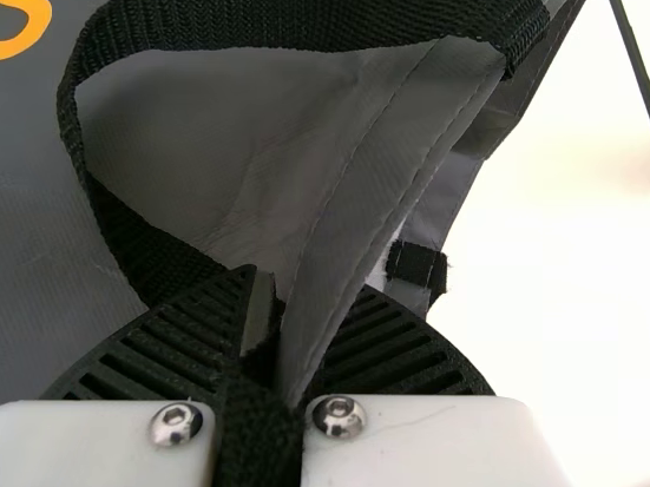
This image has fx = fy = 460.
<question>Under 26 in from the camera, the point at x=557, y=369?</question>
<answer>Yes</answer>
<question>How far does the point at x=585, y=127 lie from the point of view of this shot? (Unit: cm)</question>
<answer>42.8</answer>
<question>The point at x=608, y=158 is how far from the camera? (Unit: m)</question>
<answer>0.424</answer>
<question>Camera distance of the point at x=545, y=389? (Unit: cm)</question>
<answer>32.6</answer>
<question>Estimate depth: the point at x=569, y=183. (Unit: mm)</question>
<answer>401</answer>
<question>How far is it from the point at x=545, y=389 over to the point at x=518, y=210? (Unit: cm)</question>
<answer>14.0</answer>
